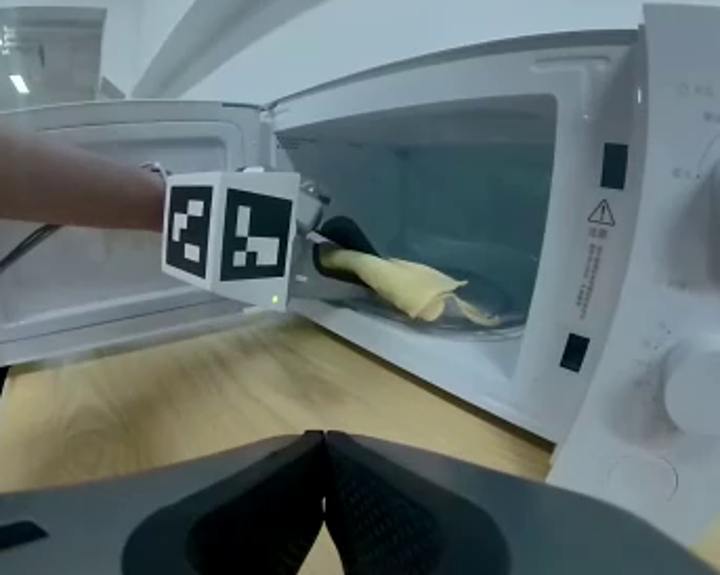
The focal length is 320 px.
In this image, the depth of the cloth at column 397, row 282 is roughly 0.260 m.
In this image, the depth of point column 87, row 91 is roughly 2.118 m.
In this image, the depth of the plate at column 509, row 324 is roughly 0.280 m.
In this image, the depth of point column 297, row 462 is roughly 0.090 m.
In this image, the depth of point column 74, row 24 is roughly 1.409 m.
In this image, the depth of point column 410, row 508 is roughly 0.069 m.
